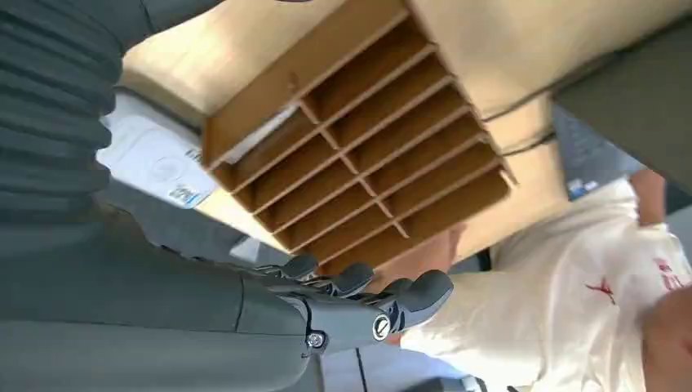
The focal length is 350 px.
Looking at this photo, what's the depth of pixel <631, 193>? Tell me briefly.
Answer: Roughly 26.7 in from the viewpoint.
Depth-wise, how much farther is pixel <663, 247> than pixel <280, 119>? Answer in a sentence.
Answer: I'd say 11.5 in.
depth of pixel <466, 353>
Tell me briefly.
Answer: Roughly 23.9 in from the viewpoint.
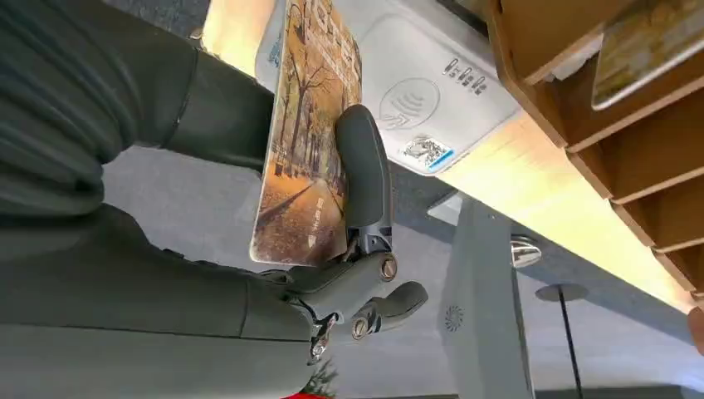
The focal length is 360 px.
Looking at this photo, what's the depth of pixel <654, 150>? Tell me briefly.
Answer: Roughly 4.5 in from the viewpoint.
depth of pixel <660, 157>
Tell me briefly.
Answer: Roughly 4.4 in from the viewpoint.
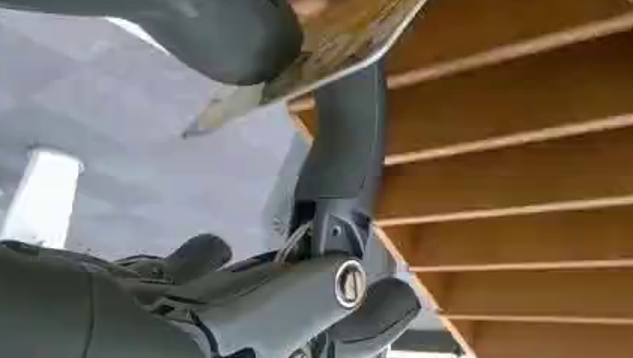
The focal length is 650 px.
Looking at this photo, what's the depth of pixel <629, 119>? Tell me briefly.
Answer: Roughly 6.9 in from the viewpoint.
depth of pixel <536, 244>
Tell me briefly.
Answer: Roughly 9.1 in from the viewpoint.
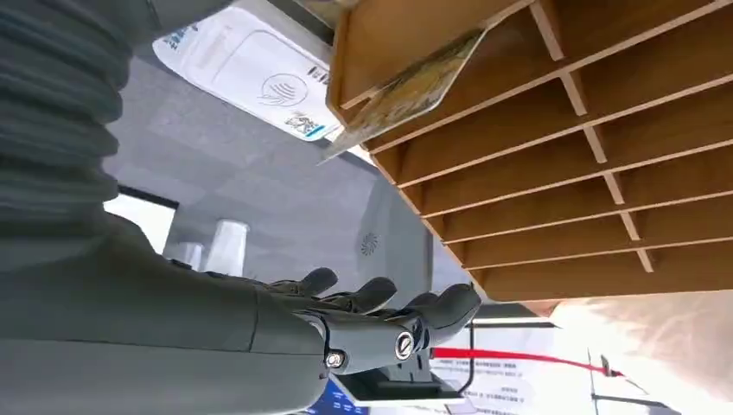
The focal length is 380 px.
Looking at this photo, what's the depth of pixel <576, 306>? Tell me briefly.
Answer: Roughly 19.9 in from the viewpoint.
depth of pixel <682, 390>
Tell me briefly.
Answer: Roughly 17.9 in from the viewpoint.
